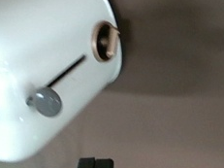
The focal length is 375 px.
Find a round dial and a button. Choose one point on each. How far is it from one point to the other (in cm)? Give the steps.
Round dial: at (105, 43), depth ≈ 35.3 cm
Button: at (44, 101), depth ≈ 27.1 cm
Gap in the image plane ≈ 5.8 cm
Depth gap = 35.3 - 27.1 = 8.2 cm
Total distance = √(gap in the image plane² + depth gap²) = √(5.8² + 8.2²) = 10.0 cm
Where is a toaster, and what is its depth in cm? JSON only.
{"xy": [2, 43], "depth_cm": 27.2}
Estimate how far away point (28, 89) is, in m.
0.277
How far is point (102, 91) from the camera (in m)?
0.447
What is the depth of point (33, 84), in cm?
28.0
